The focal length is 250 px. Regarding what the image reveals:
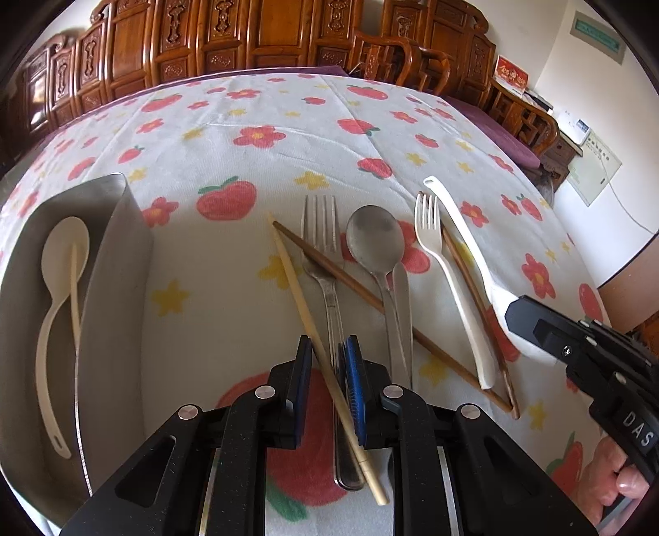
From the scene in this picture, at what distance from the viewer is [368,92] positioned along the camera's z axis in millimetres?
374

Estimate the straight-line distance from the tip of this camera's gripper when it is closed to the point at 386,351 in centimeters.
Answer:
3.4

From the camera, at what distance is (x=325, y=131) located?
256mm

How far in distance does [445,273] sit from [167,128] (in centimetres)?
35.9

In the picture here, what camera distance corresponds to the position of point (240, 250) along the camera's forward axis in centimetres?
15.8

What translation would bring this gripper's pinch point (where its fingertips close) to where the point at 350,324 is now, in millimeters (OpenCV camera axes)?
(12, -10, 13)

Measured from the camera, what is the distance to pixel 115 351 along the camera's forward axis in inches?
3.40

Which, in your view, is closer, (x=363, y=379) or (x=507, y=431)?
(x=363, y=379)

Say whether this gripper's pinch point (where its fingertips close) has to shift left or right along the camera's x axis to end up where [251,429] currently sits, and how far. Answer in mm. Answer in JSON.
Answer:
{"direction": "left", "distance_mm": 22}

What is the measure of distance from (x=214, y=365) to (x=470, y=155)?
403 mm

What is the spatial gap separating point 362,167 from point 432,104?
0.389m

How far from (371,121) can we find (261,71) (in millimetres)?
779

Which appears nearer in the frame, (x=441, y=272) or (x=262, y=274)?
(x=262, y=274)

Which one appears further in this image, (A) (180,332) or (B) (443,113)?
(B) (443,113)

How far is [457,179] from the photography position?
25.1 centimetres

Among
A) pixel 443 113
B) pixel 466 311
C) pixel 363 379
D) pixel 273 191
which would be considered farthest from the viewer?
pixel 443 113

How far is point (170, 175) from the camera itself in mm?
188

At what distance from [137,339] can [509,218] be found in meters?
0.360

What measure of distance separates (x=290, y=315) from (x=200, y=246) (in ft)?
0.260

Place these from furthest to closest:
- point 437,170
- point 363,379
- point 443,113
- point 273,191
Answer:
point 443,113
point 437,170
point 273,191
point 363,379

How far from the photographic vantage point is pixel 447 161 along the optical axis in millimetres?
270

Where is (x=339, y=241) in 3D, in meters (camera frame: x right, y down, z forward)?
(0.007, -0.027, 0.173)

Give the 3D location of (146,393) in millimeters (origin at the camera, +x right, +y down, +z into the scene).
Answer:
(-100, 62, 102)

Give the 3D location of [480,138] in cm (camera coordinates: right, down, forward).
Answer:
(29.1, -27.3, 36.7)

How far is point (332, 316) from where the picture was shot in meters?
0.144

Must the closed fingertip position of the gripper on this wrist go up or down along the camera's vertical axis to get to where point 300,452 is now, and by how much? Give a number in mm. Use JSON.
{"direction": "down", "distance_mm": 50}

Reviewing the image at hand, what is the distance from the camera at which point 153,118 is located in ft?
0.831
